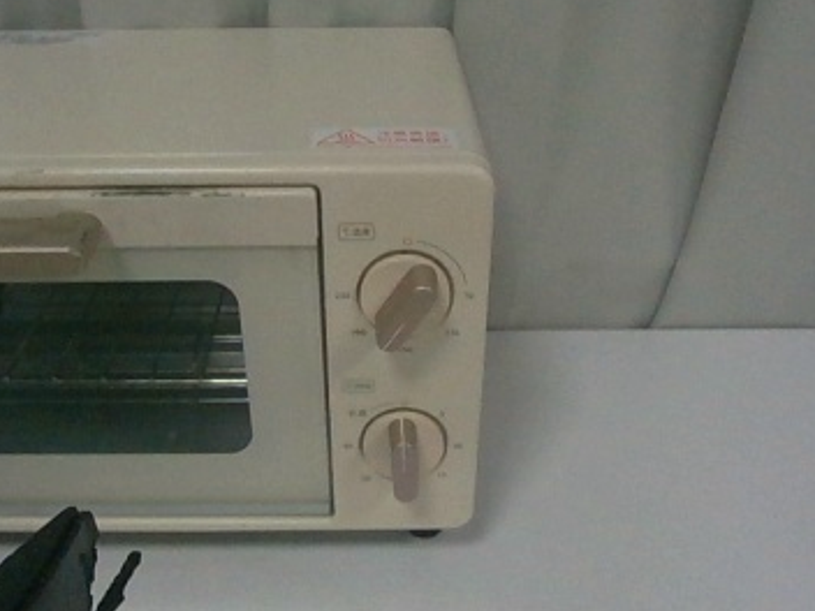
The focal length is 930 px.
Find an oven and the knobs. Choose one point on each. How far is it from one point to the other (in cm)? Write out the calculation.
Oven: at (56, 274), depth ~ 31.7 cm
Knobs: at (413, 304), depth ~ 34.7 cm
Offset in the image plane ~ 12.5 cm
Depth offset = 34.7 - 31.7 = 3.0 cm
Total distance = sqrt(offset in the image plane**2 + depth offset**2) = sqrt(12.5**2 + 3.0**2) = 12.9 cm
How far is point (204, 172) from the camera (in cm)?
32.9
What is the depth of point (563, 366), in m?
0.583
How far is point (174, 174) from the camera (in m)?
0.329
